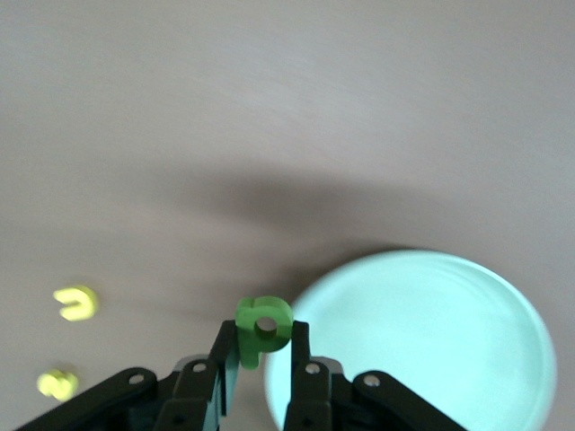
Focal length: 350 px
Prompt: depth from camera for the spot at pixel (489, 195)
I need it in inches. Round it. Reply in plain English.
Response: Roughly 9 inches.

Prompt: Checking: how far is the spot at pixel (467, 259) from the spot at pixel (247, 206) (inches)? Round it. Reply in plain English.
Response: Roughly 6 inches.

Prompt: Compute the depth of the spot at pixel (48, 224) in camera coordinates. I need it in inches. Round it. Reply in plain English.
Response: Estimated at 10 inches.

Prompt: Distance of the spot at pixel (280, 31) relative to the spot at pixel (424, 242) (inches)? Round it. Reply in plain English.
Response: The distance is about 7 inches.

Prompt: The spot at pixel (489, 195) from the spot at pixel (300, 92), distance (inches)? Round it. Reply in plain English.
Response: Somewhere around 6 inches.

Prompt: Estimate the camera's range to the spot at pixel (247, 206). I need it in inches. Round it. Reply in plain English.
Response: Depth: 10 inches.

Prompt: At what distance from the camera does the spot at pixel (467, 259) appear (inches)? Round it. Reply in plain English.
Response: Looks like 10 inches.

